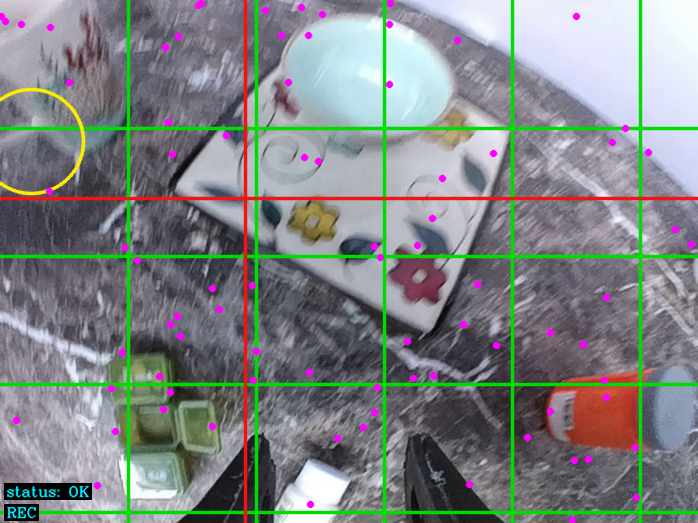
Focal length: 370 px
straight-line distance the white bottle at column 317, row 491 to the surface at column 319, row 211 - 179 millimetres.
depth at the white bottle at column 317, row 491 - 183 millimetres.
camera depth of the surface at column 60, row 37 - 154 millimetres.
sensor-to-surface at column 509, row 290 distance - 269 millimetres.
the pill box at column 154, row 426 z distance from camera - 200 millimetres.
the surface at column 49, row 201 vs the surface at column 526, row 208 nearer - The surface at column 49, row 201.
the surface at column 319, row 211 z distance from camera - 256 millimetres.
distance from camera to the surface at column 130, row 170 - 256 millimetres.
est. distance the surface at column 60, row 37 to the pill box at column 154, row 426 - 250 millimetres.
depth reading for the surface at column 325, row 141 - 275 millimetres.
